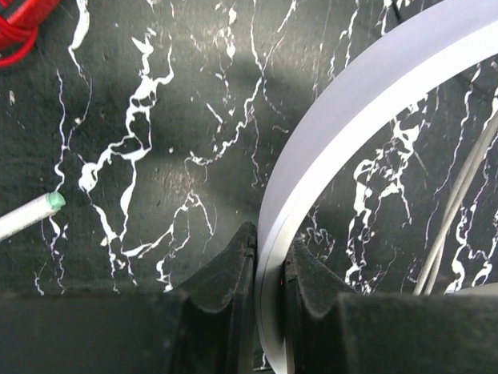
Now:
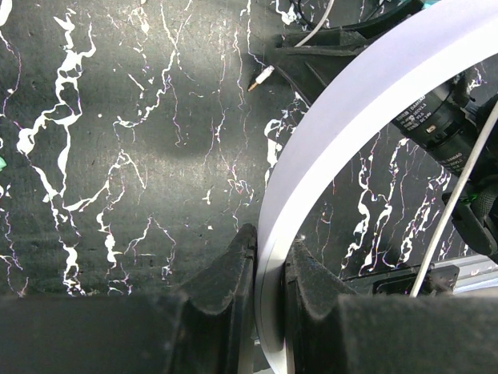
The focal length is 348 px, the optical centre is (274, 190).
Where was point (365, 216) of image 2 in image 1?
[459, 275]
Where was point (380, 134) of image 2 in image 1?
[488, 179]
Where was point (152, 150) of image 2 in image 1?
[225, 191]
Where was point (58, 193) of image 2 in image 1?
[117, 236]
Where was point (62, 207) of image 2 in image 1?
[121, 252]
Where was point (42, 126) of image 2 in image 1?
[108, 161]
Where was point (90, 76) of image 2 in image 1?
[164, 105]
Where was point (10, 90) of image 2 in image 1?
[78, 120]
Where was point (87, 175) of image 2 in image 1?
[151, 218]
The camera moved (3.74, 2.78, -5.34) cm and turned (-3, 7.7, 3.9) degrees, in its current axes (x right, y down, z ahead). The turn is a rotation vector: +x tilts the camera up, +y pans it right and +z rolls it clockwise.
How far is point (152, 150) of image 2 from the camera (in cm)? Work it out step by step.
In image 1: (225, 191)
Lens distortion: small
With the camera's turn undone = (225, 191) rotated by (3, -7.7, -3.9) degrees = (176, 178)
Shift in y = 178 - 150 = 28 px
Pixels from centre = 178 - 190 = -12 px
Depth = (focal length * move down - pixels from centre * move ahead) / shift = (348 * 2.78 - (-12) * (-5.34)) / 28 = (967.44 - 64.08) / 28 = 903.36 / 28 = 32.3 cm
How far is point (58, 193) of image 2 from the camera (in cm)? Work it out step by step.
In image 1: (117, 236)
Lens distortion: small
With the camera's turn undone = (117, 236) rotated by (3, -7.7, -3.9) degrees = (61, 233)
Shift in y = 233 - 193 = 40 px
Pixels from centre = 233 - 190 = 43 px
Depth = (focal length * move down - pixels from centre * move ahead) / shift = (348 * 2.78 - 43 * (-5.34)) / 40 = (967.44 - (-229.62)) / 40 = 1197.06 / 40 = 29.9 cm
